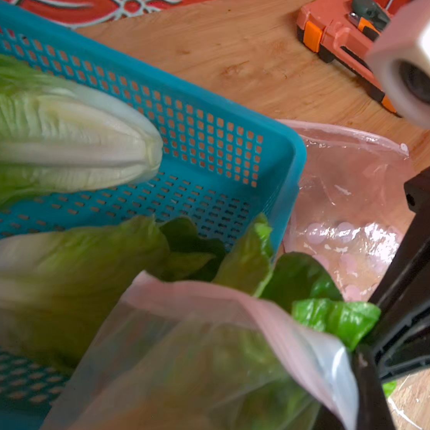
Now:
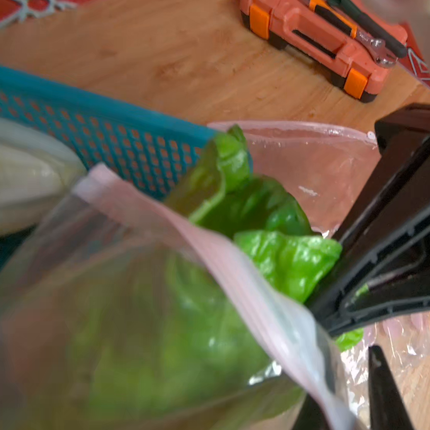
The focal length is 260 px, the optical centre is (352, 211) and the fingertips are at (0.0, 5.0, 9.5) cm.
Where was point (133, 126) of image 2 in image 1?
[210, 111]
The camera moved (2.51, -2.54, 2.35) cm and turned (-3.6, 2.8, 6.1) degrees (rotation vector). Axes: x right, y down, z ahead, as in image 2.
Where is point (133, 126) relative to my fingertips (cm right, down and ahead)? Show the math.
In image 1: (210, 111)
Lens distortion: small
Corrected for the turn = (210, 111) rotated by (3.6, -2.8, -6.1) degrees = (178, 106)
Disparity in x = 178 - 133 = 45 px
Pixels from centre = 178 - 352 = -174 px
Depth = (focal length * move right - pixels from centre * move ahead) / disparity = (260 * 2.51 - (-174) * 2.35) / 45 = (652.6 - (-408.9)) / 45 = 1061.5 / 45 = 23.6 cm
Right of the camera: about -20.0 cm
Down from the camera: about -7.2 cm
Offset = (right, down, depth) - fingertips = (-20.0, -7.2, 23.6) - (0.0, 5.0, 9.5) = (-20.0, -12.2, 14.1) cm
If I closed now, would that point be between the fingertips? no
